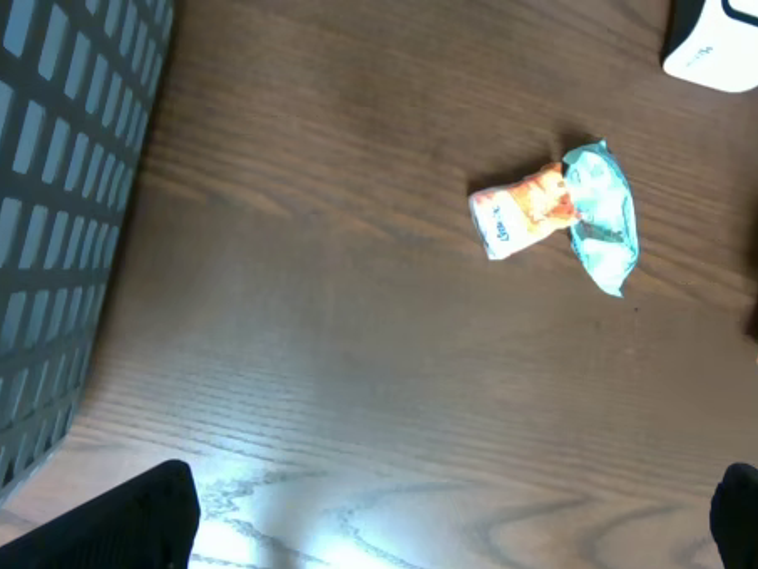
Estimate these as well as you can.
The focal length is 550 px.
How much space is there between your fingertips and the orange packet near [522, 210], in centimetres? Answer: 32.4
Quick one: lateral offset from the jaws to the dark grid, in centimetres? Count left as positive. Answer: +17.3
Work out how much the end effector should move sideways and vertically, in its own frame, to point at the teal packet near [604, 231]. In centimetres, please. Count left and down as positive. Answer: [-11.7, +6.2]
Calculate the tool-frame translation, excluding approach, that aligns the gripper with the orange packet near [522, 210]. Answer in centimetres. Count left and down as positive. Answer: [-5.3, +4.3]
